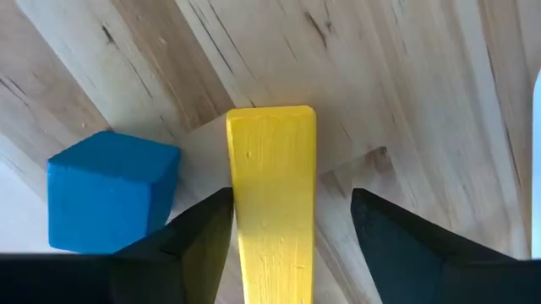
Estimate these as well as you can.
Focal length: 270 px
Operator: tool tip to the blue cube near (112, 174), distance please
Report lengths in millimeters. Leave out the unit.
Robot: 66
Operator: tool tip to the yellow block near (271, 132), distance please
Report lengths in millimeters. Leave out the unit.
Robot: 35
